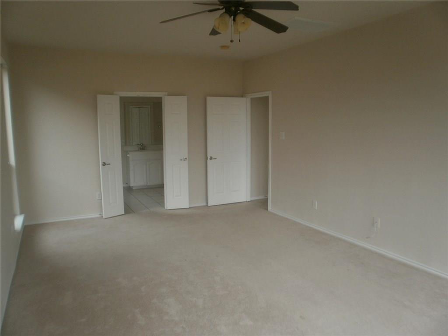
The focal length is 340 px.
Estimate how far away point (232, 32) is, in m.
3.037
